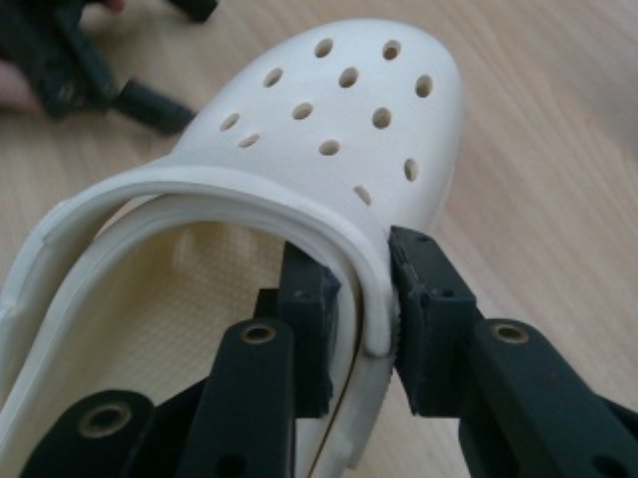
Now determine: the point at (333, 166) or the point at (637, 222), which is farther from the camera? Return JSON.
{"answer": "point at (637, 222)"}
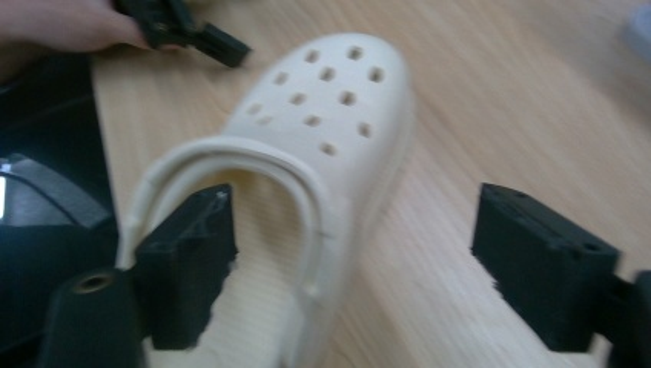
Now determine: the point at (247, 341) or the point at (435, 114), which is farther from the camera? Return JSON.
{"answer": "point at (435, 114)"}
